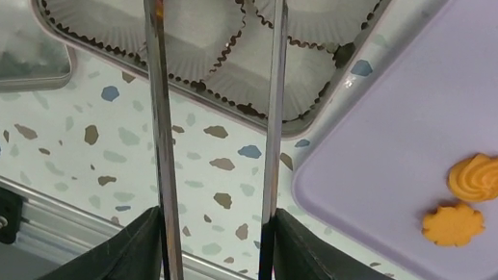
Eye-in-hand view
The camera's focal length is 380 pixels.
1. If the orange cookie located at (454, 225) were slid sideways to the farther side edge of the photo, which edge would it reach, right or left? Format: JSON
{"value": "left"}
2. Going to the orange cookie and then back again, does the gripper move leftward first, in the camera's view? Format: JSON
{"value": "no"}
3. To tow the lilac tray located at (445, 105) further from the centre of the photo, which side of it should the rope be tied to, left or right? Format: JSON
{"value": "right"}
